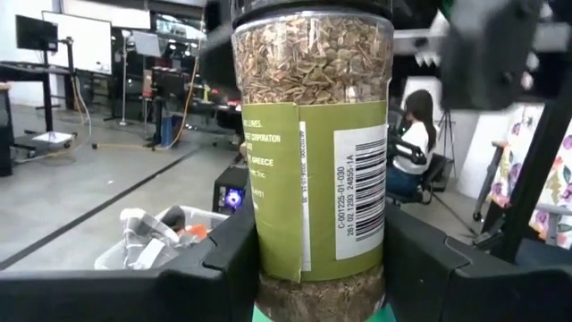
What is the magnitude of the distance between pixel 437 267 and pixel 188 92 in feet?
14.294

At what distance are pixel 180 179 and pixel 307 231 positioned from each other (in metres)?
3.400

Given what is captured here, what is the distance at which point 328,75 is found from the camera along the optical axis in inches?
2.58

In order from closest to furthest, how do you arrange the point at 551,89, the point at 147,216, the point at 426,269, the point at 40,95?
1. the point at 426,269
2. the point at 551,89
3. the point at 147,216
4. the point at 40,95

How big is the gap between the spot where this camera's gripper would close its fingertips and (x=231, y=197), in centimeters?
211.5

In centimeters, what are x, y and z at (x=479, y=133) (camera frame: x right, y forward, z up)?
(259.3, 390.1, 40.5)

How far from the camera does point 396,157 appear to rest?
80.36 inches

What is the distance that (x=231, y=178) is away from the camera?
7.368ft

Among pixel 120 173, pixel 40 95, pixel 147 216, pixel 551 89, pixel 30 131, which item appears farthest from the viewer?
pixel 40 95

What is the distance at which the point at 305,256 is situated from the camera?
0.246 feet

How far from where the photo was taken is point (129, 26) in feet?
13.846

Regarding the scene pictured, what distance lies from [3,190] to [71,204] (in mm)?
616

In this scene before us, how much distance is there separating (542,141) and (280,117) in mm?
677

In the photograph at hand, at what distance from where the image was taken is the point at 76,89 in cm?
444.1

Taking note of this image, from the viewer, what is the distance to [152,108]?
448.6 centimetres

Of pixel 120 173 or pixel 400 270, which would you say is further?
pixel 120 173

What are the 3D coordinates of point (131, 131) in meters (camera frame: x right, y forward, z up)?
(-2.565, 4.703, 0.516)

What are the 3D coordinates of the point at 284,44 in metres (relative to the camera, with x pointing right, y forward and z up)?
(-0.001, 0.065, 0.027)

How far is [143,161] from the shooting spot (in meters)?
3.607

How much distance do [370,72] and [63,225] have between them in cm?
270.3

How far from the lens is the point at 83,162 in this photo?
3285 mm

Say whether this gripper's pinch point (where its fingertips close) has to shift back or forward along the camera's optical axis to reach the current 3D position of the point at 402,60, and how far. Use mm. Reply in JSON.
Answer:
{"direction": "forward", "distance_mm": 43}

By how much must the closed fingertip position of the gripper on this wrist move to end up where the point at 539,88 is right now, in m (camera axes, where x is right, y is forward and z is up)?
(0.108, 0.026, 0.054)

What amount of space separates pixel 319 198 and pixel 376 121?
24mm

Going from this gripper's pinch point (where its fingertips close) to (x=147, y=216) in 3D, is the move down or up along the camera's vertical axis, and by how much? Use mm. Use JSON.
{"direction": "down", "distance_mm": 81}

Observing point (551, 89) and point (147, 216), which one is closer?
point (551, 89)

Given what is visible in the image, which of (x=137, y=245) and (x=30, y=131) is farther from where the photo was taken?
(x=30, y=131)
